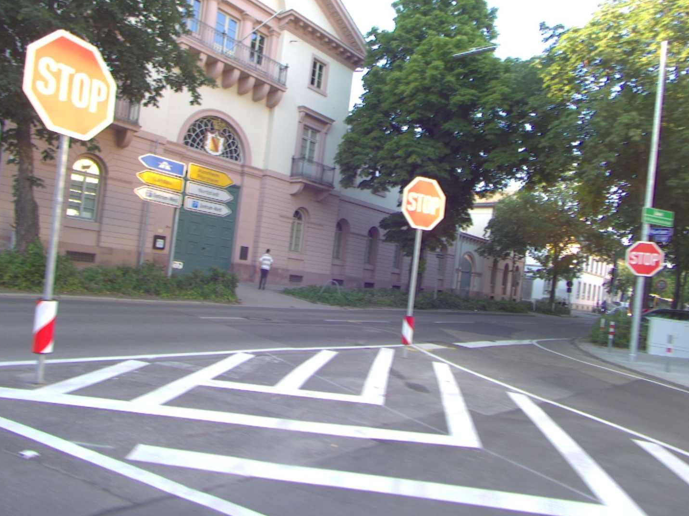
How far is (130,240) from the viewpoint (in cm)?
1859

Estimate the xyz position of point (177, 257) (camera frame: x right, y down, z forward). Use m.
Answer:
(-7.48, -0.02, 20.97)

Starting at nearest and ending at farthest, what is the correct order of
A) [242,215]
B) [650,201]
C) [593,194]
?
[650,201]
[242,215]
[593,194]

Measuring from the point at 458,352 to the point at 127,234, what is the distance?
45.8 feet

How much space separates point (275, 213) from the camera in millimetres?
24091

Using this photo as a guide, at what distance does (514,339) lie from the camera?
1588cm

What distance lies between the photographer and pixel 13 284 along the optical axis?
10952mm

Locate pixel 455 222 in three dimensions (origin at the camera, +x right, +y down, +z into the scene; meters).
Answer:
(5.55, -1.70, 23.92)

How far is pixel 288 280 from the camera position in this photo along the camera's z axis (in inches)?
981

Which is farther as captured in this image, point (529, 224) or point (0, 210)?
point (529, 224)

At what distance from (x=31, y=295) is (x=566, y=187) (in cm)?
3914

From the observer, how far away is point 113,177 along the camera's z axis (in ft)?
58.6

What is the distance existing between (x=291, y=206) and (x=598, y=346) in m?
15.3

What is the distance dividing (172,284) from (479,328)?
10957mm

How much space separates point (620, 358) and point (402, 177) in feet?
34.9

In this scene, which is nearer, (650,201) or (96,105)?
(96,105)

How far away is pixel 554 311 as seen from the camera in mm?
39697

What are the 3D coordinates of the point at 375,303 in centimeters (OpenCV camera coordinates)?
(143, 207, 2211)

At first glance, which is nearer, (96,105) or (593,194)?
(96,105)

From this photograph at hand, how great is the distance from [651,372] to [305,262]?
17.4 m

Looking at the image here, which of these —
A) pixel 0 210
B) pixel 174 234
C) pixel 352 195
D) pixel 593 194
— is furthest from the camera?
pixel 352 195

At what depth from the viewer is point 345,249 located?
29.5 meters

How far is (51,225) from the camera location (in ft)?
53.9
